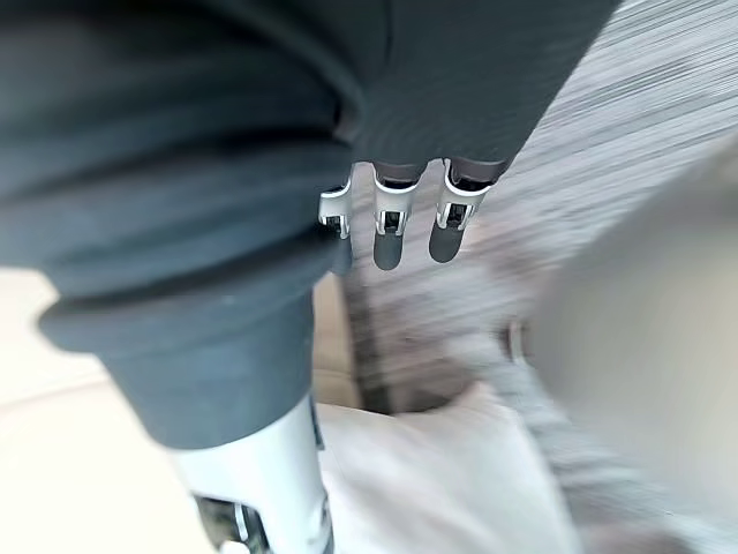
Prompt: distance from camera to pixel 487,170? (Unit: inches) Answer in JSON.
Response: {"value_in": 4.7}

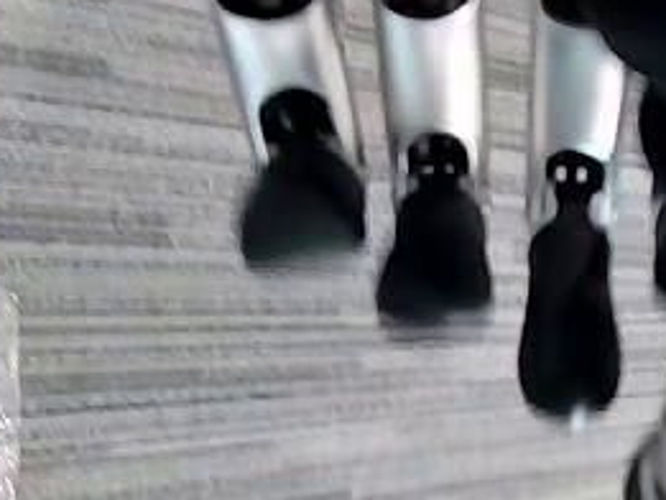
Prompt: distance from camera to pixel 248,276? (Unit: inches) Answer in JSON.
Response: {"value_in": 25.7}

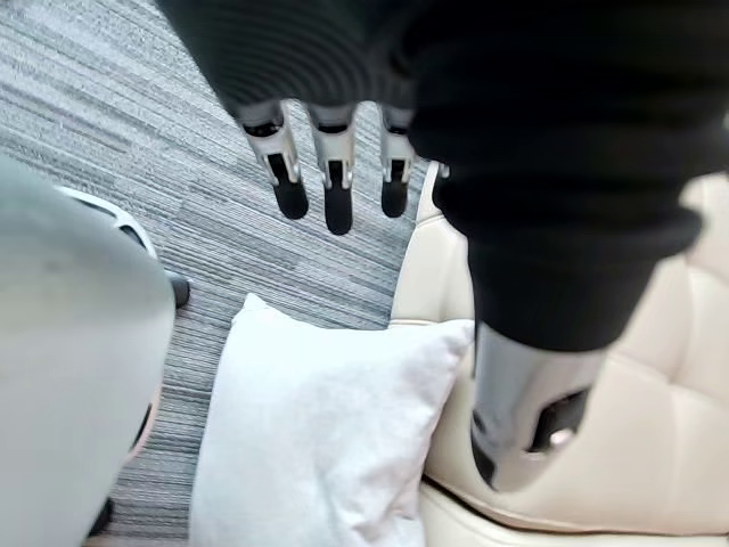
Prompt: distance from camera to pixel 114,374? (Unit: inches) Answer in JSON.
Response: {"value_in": 7.4}

